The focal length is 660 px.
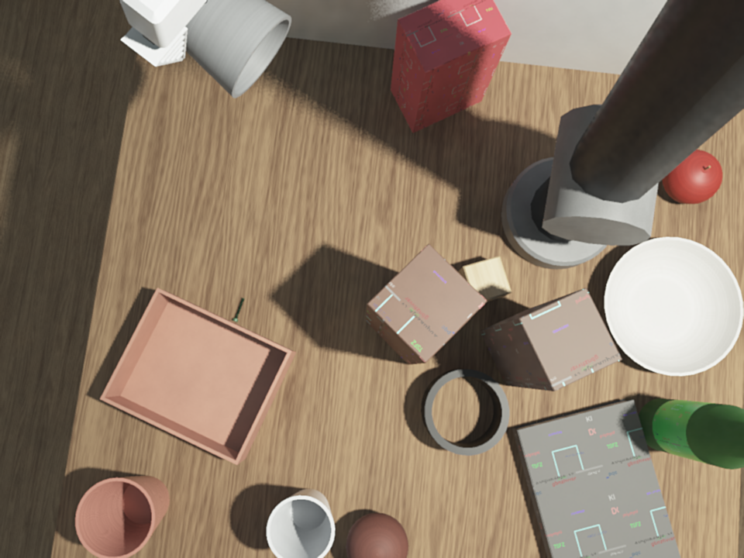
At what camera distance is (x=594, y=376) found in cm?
76.2

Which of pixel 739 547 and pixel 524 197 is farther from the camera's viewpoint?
pixel 739 547

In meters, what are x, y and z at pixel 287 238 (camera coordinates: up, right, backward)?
(0.048, -0.101, -0.779)

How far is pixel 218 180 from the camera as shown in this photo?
788 mm

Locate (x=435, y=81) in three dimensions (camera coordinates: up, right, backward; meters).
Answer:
(0.201, 0.064, -0.670)

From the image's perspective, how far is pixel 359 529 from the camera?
0.69 m

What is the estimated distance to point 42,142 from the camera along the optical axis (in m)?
1.60

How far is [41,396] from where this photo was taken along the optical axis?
4.977ft

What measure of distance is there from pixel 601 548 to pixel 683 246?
349 millimetres

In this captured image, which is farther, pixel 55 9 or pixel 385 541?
pixel 55 9

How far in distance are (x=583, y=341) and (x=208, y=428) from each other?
0.42m

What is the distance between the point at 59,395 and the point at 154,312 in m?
0.95

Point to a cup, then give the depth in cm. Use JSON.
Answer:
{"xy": [301, 526], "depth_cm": 73.1}

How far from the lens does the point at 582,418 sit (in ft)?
2.39

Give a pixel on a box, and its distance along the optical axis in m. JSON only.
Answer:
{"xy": [551, 343], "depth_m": 0.571}

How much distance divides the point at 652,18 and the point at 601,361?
1.234ft

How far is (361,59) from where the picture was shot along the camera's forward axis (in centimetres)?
81.1

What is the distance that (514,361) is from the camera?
66.0 centimetres
